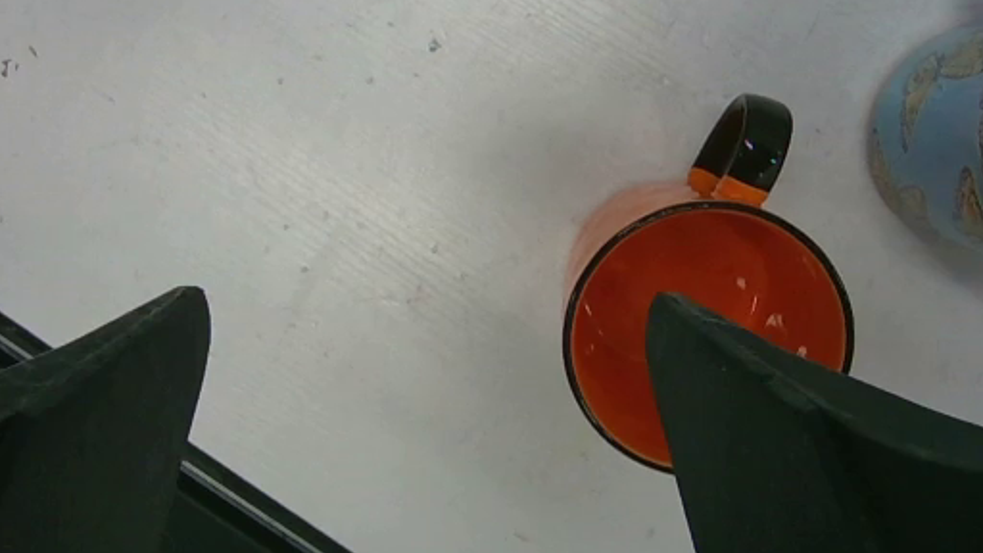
Judging by the photo, is the handle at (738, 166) left of the gripper fingertips or right of them?
[1] left
[2] right
[2] right
Seen from the wrist camera, is moving the blue butterfly mug at (964, 156) toward the orange mug at (699, 239) a move to the right or to the left?
[1] right
[2] left
[2] left
in the photo, does the orange mug at (699, 239) have to go down or up to get to the blue butterfly mug at (964, 156)?
[1] up
[2] down
[1] up
Would the fingertips go beyond being level with the blue butterfly mug at (964, 156) if the gripper moved 17 centimetres the way it points?
[1] Yes
[2] No
[1] Yes
